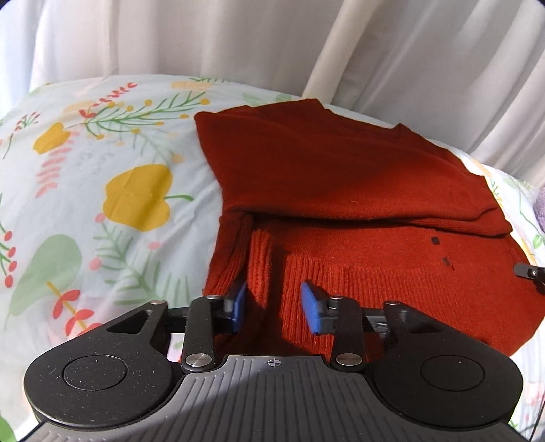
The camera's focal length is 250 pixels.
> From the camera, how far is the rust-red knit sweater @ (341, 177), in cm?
25.0
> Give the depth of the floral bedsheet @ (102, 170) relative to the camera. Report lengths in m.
0.210
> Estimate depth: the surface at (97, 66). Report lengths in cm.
32.3
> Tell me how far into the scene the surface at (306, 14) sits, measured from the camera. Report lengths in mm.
294
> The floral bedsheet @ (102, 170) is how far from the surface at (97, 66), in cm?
31.7
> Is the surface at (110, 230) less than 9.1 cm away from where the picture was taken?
no
